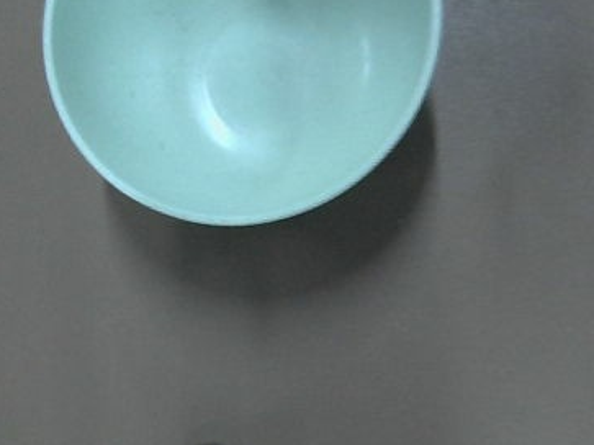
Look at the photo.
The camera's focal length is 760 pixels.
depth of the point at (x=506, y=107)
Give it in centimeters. 29.1
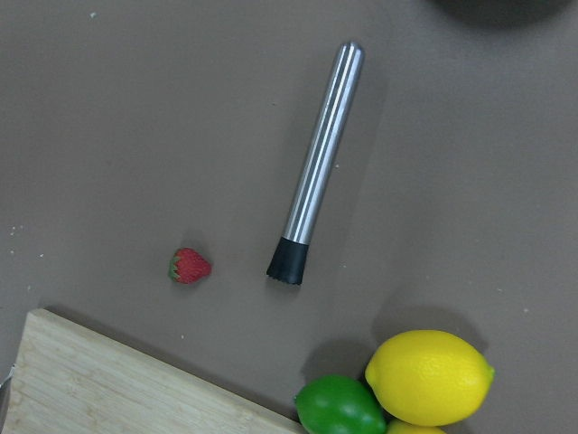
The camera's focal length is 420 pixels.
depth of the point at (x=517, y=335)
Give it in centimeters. 33.2
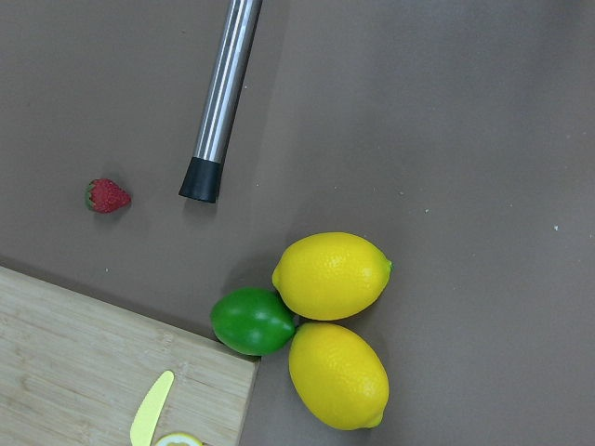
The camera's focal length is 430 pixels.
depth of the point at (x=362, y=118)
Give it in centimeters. 36.1
